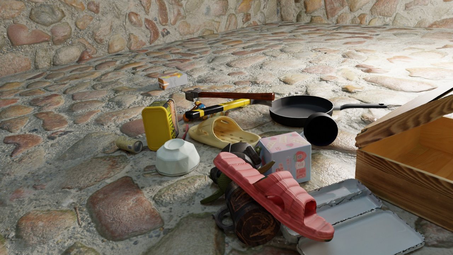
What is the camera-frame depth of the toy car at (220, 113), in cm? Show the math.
Edge pixels: (208, 116), (228, 113)
Physical span parallel to the image plane: about 6.8 cm
Apparent span = sqrt((228 - 208)^2 + (116 - 113)^2) = 20 px
Focal length: about 320 px
Depth = focal length * physical span / apparent span = 320 * 6.8 / 20 = 108.8 cm
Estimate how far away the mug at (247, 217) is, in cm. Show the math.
Edge pixels: (225, 191), (275, 235)
Physical span parallel to the image plane: about 12.4 cm
Apparent span = sqrt((275 - 225)^2 + (235 - 191)^2) = 67 px
Depth = focal length * physical span / apparent span = 320 * 12.4 / 67 = 59.2 cm
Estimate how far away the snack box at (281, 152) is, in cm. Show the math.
Edge pixels: (259, 156), (311, 156)
Physical span parallel to the image plane: about 11.7 cm
Apparent span = 311 - 259 = 52 px
Depth = focal length * physical span / apparent span = 320 * 11.7 / 52 = 72.0 cm
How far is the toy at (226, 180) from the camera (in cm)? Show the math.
Edge pixels: (200, 202), (274, 161)
Physical span parallel to the image plane: about 18.7 cm
Apparent span = sqrt((274 - 200)^2 + (202 - 161)^2) = 85 px
Depth = focal length * physical span / apparent span = 320 * 18.7 / 85 = 70.4 cm
